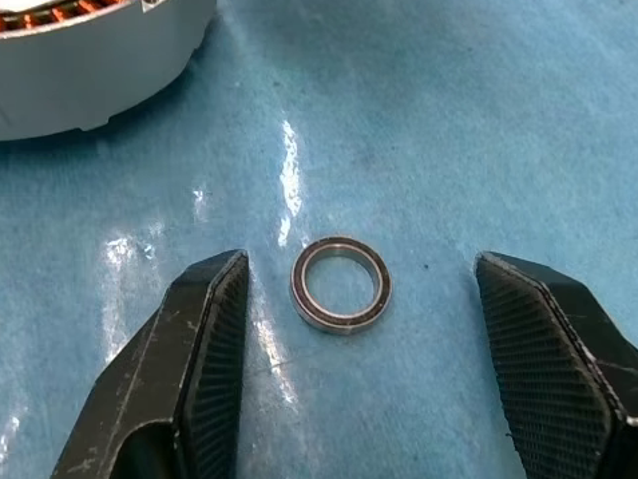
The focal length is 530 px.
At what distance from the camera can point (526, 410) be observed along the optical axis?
0.09 metres

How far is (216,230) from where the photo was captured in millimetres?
111

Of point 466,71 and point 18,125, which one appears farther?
point 466,71

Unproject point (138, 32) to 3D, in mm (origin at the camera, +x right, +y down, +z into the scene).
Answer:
(-35, -40, 101)

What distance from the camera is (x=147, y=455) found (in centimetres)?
6.1

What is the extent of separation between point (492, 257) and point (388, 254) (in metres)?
0.02

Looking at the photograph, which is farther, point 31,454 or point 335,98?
point 335,98

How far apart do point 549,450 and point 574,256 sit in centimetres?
5.8

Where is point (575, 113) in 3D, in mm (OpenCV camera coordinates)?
(71, -35, 147)

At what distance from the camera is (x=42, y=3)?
0.319ft

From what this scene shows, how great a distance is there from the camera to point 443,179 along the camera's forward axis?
0.13 meters

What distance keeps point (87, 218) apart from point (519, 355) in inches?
3.38

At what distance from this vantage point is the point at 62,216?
107 millimetres

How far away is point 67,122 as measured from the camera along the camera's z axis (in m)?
0.10

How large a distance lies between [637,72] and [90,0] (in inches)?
6.08

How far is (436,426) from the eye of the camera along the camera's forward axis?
3.81 inches

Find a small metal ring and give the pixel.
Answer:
(343,282)

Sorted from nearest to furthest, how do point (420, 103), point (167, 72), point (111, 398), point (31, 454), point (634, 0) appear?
point (111, 398) < point (31, 454) < point (167, 72) < point (420, 103) < point (634, 0)
